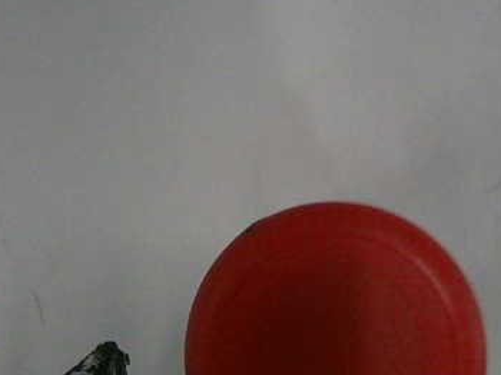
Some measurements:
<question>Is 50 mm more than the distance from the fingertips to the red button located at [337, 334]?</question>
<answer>yes</answer>
